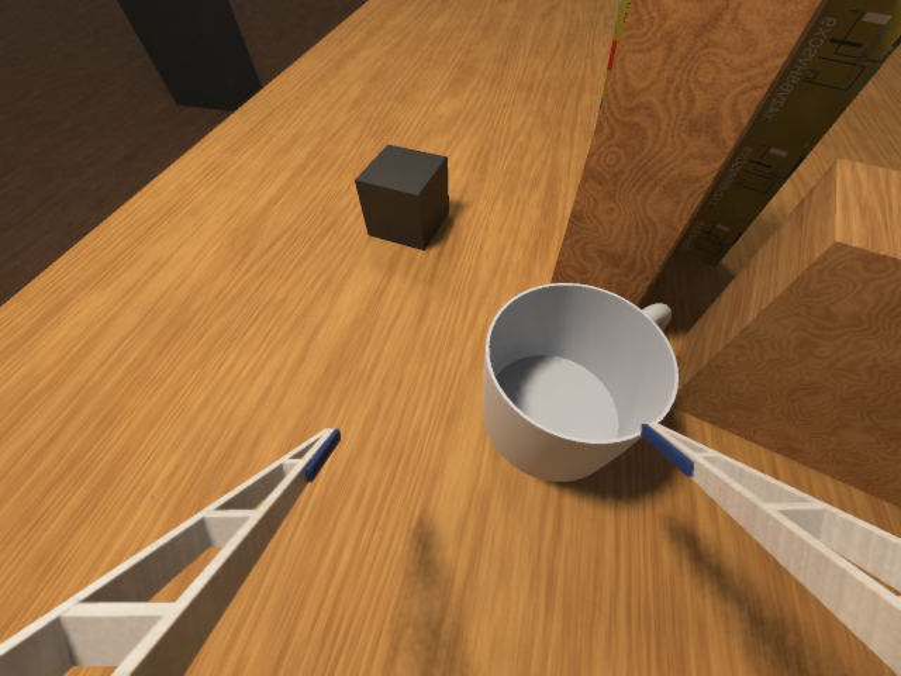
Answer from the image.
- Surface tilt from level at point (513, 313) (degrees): 89
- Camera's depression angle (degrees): 55
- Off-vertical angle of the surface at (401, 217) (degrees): 0
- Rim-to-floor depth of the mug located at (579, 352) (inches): 2.5
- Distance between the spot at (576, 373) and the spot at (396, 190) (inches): 6.9
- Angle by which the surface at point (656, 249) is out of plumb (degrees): 0
